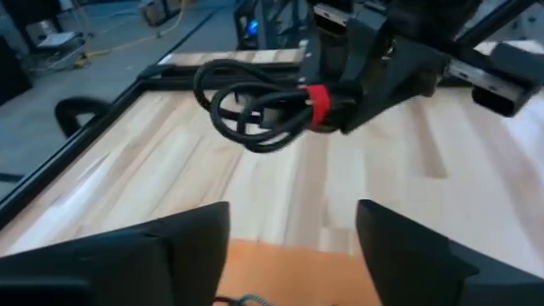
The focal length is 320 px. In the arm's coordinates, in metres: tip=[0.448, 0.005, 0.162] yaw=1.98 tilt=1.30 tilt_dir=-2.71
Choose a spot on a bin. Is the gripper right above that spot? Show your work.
Bin: pixel (279, 274)
Spot straight below the gripper: below the picture
Error right in the picture ≈ -0.012 m
Error up in the picture ≈ 0.088 m
Picture right, in the arm's axes = (cos(yaw), sin(yaw)) = (cos(1.98), sin(1.98)) = (-0.398, 0.917)
Picture up, in the arm's axes = (-sin(yaw), cos(yaw)) = (-0.917, -0.398)
Move = error right × picture right + error up × picture up = -0.012 × (-0.398, 0.917) + 0.088 × (-0.917, -0.398) = (-0.076, -0.046) m
Target = tip + move = (0.448, 0.005) + (-0.076, -0.046) = (0.372, -0.041) m
Length of the move = √((-0.076)² + (-0.046)²) = 0.089 m
Lined up (within 0.02 m)? 0.089 ≥ 0.02, so no
